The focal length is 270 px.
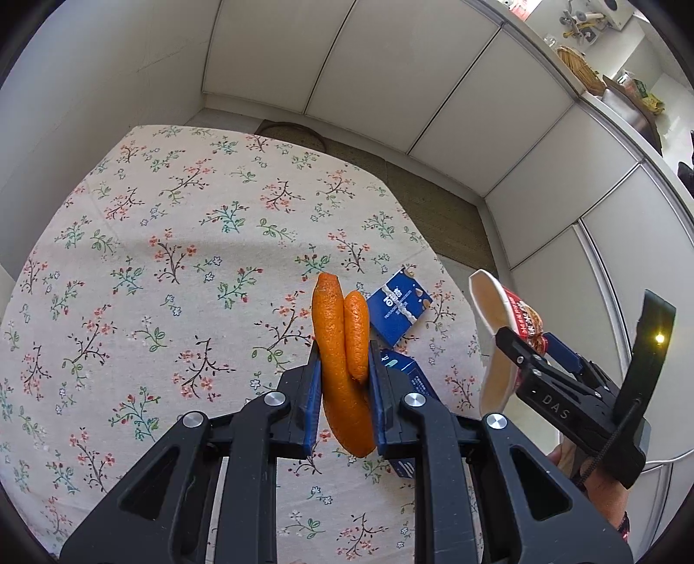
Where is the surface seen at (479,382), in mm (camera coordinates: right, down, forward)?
(172, 128, 302)

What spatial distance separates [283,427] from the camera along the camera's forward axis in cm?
6.8

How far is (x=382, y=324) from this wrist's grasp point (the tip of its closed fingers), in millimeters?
139

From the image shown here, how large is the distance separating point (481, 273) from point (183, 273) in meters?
0.282

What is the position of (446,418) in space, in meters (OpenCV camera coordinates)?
(0.029, 0.039, 0.066)

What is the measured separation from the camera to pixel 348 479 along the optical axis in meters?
0.194

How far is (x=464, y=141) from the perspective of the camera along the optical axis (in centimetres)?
79.9

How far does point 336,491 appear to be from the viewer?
0.603 feet

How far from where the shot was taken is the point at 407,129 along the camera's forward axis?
797 mm

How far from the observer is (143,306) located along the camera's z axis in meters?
0.192

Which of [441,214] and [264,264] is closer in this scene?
[264,264]

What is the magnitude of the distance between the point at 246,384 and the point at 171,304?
99 mm

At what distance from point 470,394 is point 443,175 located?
905mm

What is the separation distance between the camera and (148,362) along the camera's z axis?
0.174 m

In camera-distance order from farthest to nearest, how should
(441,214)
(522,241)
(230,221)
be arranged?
(441,214) → (522,241) → (230,221)

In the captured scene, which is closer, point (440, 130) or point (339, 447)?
point (339, 447)

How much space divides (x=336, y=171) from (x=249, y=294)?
23.1 centimetres

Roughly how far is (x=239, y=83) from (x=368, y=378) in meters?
0.962

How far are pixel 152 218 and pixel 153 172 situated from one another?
0.272ft

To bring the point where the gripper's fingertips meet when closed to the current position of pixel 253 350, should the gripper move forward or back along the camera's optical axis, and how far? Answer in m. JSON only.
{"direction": "forward", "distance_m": 0.090}

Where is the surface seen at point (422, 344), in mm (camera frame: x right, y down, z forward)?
(86, 69, 294)

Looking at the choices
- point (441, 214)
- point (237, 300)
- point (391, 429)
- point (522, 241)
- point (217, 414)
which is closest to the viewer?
point (391, 429)

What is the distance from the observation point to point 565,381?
120 mm

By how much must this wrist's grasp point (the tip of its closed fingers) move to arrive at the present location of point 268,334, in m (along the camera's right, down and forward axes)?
(-0.071, 0.011, 0.102)

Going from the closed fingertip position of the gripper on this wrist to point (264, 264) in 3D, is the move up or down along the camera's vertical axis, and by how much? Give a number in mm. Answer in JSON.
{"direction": "up", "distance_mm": 54}

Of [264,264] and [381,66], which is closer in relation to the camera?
[264,264]

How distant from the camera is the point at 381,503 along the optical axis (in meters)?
0.189
